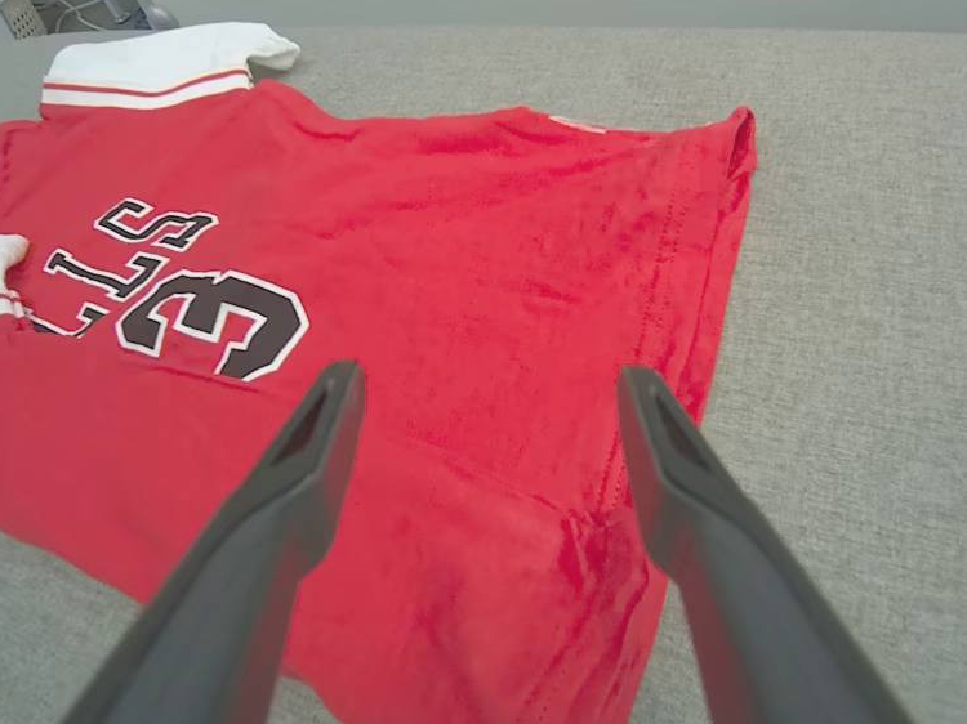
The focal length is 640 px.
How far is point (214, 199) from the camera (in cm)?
30.8
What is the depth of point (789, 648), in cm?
6.2
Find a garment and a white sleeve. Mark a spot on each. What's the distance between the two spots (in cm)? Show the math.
Garment: pixel (488, 251), depth ≈ 25.3 cm
White sleeve: pixel (150, 71), depth ≈ 38.1 cm
Difference in the image plane ≈ 23.5 cm
Depth difference = 38.1 - 25.3 = 12.8 cm
Total distance = sqrt(difference in the image plane^2 + depth difference^2) = sqrt(23.5^2 + 12.8^2) = 26.8 cm
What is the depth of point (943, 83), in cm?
27.4
